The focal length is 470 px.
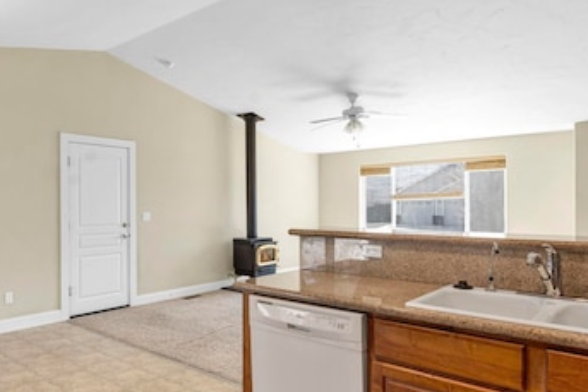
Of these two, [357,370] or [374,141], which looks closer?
[357,370]

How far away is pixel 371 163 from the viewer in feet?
27.6

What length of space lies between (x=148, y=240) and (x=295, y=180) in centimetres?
329

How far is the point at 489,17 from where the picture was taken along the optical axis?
3948 mm

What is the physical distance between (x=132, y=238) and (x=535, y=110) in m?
4.88

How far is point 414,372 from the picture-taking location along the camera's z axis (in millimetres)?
1773

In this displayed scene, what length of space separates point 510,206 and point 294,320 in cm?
600

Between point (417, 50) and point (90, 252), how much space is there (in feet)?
12.9

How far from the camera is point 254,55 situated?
488 centimetres

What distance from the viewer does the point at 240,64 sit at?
5112 mm

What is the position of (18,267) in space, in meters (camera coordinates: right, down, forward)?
(-2.77, 0.72, 4.36)

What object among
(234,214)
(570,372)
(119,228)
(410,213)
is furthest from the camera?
(410,213)

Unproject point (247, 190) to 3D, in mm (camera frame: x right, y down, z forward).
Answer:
(-692, -68, 6677)

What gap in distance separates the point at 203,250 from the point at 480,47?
4070 millimetres

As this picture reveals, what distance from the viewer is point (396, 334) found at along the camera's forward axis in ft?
5.93

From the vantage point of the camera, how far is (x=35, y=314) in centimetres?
448

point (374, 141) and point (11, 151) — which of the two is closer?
point (11, 151)

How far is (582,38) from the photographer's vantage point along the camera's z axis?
4.15 metres

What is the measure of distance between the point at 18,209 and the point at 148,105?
2044 millimetres

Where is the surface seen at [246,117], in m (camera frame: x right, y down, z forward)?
(-0.71, -1.11, 6.67)

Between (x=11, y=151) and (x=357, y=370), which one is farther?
(x=11, y=151)

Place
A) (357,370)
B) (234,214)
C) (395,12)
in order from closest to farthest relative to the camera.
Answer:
(357,370) < (395,12) < (234,214)

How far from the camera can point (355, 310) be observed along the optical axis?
189cm
